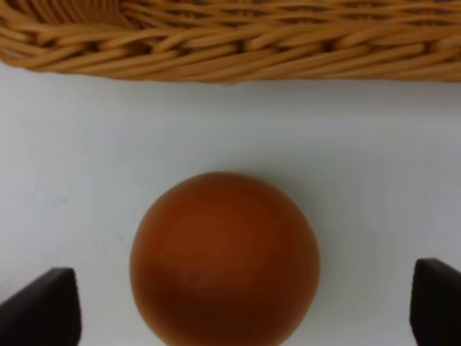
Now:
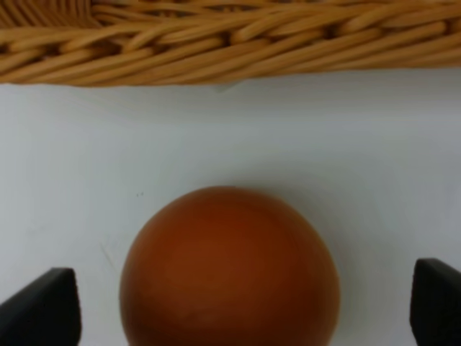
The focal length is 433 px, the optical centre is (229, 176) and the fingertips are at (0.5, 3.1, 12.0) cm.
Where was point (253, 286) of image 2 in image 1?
[243, 254]
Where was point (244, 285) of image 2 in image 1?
[235, 253]
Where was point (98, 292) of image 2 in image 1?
[108, 263]
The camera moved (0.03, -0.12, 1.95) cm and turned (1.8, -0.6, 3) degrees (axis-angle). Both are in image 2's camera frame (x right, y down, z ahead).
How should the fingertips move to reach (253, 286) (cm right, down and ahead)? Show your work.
In image 1: (243, 254)
Lens distortion: small
Without the rotation = (243, 254) rotated by (-1.8, 0.6, -3) degrees = (252, 267)
Disparity in y = 267 - 286 = -19 px
Pixels from centre = 267 - 176 = 91 px
Depth = (focal length · move down - pixels from centre · move ahead) / disparity = (433 · (-0.12) - 91 · 1.95) / (-19) = (-51.96 - 177.45) / (-19) = -229.41 / (-19) = 12.1 cm
Right of the camera = (x - centre x) · depth / focal length = (253 - 229) · 12.1 / 433 = 0.7 cm
Down from the camera = (y - centre y) · depth / focal length = (286 - 176) · 12.1 / 433 = 3.1 cm
Offset = (right, down, depth) - fingertips = (0.7, 3.1, 12.1) - (0.5, 3.1, 12.0) = (0.2, 0.0, 0.1) cm
Between the fingers? yes
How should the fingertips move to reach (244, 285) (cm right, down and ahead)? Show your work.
In image 1: (235, 253)
Lens distortion: small
Without the rotation = (235, 253) rotated by (-1.8, 0.6, -3) degrees = (244, 267)
Disparity in y = 267 - 285 = -18 px
Pixels from centre = 267 - 176 = 91 px
Depth = (focal length · move down - pixels from centre · move ahead) / disparity = (433 · (-0.12) - 91 · 1.95) / (-18) = (-51.96 - 177.45) / (-18) = -229.41 / (-18) = 12.7 cm
Right of the camera = (x - centre x) · depth / focal length = (244 - 229) · 12.7 / 433 = 0.4 cm
Down from the camera = (y - centre y) · depth / focal length = (285 - 176) · 12.7 / 433 = 3.2 cm
Offset = (right, down, depth) - fingertips = (0.4, 3.2, 12.7) - (0.5, 3.1, 12.0) = (-0.1, 0.1, 0.7) cm
Between the fingers? maybe
